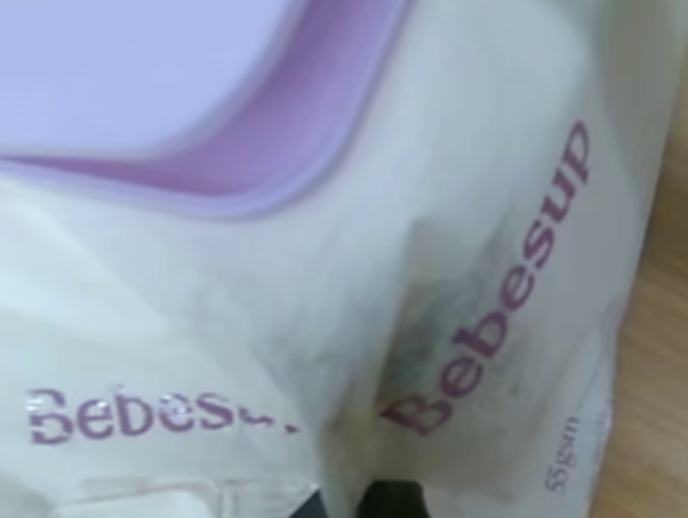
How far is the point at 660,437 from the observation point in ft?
0.467

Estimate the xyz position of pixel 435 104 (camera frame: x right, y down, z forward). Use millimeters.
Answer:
(12, -20, 106)

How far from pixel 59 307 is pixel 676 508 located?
0.364 ft

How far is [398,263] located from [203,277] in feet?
0.088

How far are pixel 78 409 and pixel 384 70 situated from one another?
70mm

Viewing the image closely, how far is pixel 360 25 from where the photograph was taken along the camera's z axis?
0.106 meters

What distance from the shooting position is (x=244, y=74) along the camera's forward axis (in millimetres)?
100

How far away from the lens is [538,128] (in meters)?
0.110

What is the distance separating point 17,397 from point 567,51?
9.9 cm

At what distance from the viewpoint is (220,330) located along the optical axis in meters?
0.114

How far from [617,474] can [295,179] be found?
0.085 meters

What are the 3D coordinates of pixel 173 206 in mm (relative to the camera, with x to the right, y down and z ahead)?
(-22, -7, 110)

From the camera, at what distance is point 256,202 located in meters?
0.107

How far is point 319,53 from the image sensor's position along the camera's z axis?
0.105 metres

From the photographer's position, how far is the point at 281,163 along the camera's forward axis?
0.348 ft

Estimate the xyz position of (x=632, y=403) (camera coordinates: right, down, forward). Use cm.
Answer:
(5.6, 2.8, 14.6)

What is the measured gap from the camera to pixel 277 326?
11.2 cm
